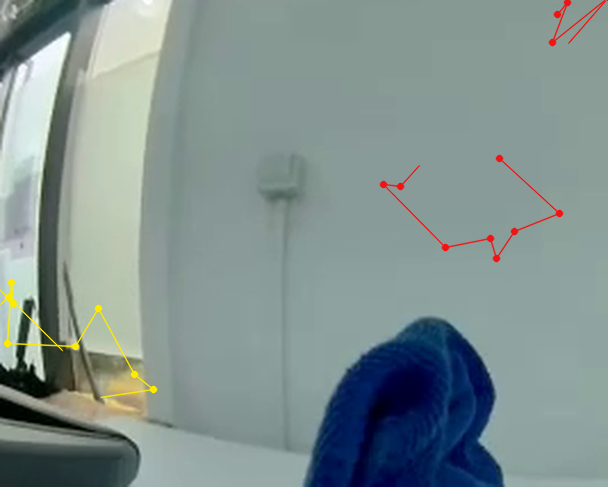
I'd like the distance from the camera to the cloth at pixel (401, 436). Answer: About 6.8 cm.
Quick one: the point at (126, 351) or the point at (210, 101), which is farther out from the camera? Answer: The point at (126, 351).
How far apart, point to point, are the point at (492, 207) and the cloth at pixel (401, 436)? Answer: About 60.3 cm.
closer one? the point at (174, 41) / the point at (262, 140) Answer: The point at (262, 140).
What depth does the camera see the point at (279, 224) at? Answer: About 71.5 cm.
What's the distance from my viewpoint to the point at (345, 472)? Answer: About 6.5 cm.
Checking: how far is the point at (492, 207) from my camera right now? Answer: About 57.0 cm.
